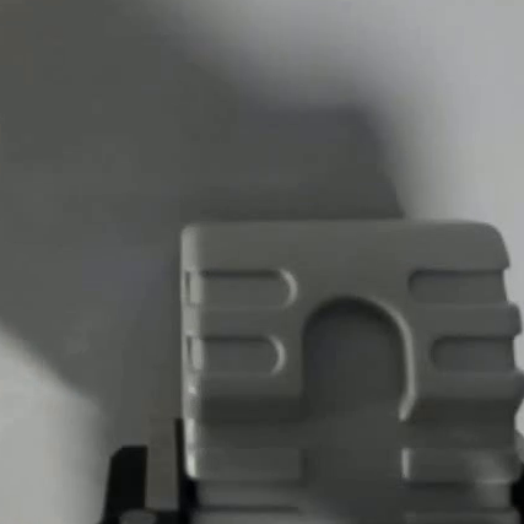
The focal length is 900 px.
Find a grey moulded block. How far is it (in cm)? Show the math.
Position in the image: (352, 379)
Endpoints: (184, 443), (518, 443)
Span in pixels = 518 − 184 = 334 px
True span ≈ 5.5 cm
Depth = focal length × true span ÷ span in pixels = 900 × 5.5 ÷ 334 = 14.8 cm
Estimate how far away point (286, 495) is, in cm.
14.5
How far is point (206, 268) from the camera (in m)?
0.149
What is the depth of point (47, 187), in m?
0.186
